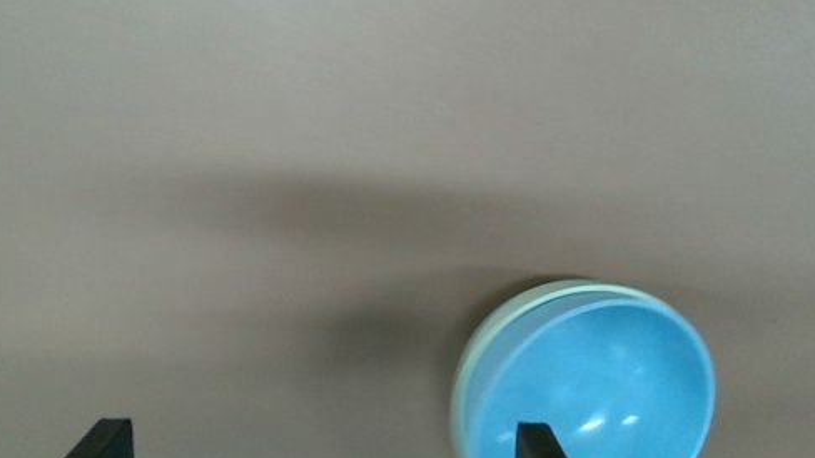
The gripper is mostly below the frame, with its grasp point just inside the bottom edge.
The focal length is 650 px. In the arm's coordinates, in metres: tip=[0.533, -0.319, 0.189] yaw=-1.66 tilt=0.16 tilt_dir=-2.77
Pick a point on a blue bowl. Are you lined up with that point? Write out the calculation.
Blue bowl: at (593, 360)
Going straight down, the gripper lands at: (323, 223)
Gap right in the picture ≈ 0.146 m
Gap up in the picture ≈ -0.076 m
Picture right, in the arm's axes = (cos(yaw), sin(yaw)) = (cos(-1.66), sin(-1.66)) = (-0.089, -0.996)
Picture up, in the arm's axes = (-sin(yaw), cos(yaw)) = (0.996, -0.089)
Move = gap right × picture right + gap up × picture up = 0.146 × (-0.089, -0.996) + (-0.076) × (0.996, -0.089) = (-0.089, -0.139) m
Goal = tip + move = (0.533, -0.319) + (-0.089, -0.139) = (0.444, -0.458) m
Distance to move = √((-0.089)² + (-0.139)²) = 0.165 m
Lined up (within 0.02 m)? 0.165 ≥ 0.02, so no
